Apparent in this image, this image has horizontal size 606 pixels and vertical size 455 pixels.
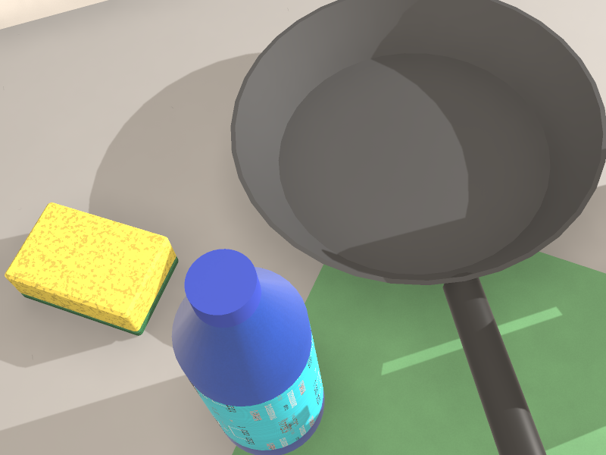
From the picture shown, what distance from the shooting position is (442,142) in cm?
52.7

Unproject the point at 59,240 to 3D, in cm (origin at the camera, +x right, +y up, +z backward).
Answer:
(-15.6, -0.8, -48.4)

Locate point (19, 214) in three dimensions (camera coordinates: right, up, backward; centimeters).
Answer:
(-20.1, 0.9, -53.5)

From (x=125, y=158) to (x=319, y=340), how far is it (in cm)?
20.3

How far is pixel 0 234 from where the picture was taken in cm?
52.8

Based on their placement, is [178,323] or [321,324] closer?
[178,323]

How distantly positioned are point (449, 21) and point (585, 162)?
0.152 meters

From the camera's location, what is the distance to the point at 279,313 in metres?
0.333

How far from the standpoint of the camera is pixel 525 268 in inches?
18.83

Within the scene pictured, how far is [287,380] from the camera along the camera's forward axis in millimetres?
344

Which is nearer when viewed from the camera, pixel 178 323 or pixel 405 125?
pixel 178 323

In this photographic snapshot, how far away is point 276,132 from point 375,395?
0.199m

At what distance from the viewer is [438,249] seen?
1.595ft

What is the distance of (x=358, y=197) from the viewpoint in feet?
1.676

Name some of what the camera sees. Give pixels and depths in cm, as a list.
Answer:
- bottle [249,353]: 32.5 cm
- sponge [94,268]: 47.1 cm
- pan [425,156]: 52.3 cm

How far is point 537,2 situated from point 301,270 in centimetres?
29.2

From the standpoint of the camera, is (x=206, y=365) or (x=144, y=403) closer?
(x=206, y=365)

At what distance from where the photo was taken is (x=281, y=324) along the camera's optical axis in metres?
0.333
